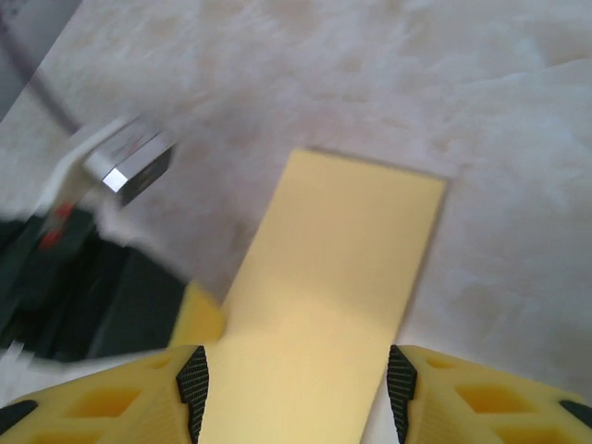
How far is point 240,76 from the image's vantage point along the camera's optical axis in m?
0.319

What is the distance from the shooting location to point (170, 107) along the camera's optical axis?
0.348m

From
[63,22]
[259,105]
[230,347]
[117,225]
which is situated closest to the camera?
[230,347]

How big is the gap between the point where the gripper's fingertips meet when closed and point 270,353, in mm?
136

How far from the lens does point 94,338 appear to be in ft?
0.529

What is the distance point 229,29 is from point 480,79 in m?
0.241

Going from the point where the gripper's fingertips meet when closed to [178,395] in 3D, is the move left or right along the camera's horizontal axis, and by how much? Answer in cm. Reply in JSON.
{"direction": "left", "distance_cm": 2.5}

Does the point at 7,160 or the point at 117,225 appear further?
the point at 7,160

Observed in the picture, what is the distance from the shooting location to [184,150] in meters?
0.318

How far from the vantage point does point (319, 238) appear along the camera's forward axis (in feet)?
0.767

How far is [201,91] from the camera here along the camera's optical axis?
0.336 meters

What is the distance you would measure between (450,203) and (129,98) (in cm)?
34.1

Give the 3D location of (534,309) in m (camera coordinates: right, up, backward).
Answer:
(0.114, -0.040, -0.173)

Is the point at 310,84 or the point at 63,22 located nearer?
the point at 310,84

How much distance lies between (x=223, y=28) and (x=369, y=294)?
0.979 feet

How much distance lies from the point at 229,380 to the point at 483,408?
18.3 centimetres

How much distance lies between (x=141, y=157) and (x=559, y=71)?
0.238m

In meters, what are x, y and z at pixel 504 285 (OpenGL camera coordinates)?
(0.105, -0.030, -0.181)

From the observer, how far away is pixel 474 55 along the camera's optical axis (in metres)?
0.230

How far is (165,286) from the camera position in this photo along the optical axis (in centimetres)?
18.0

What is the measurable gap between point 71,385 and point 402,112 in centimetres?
22.9

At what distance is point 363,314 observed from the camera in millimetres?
206

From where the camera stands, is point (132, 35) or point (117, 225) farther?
point (132, 35)

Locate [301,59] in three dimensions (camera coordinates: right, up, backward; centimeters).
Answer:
(0.4, 13.5, -29.5)

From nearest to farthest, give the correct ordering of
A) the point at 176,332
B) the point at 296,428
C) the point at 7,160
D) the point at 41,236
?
1. the point at 41,236
2. the point at 176,332
3. the point at 296,428
4. the point at 7,160

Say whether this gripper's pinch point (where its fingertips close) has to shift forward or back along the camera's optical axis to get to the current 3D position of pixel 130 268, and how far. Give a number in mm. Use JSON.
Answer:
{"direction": "forward", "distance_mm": 78}

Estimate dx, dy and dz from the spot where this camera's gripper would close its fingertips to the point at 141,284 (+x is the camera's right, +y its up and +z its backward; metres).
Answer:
(-0.075, 0.007, -0.080)
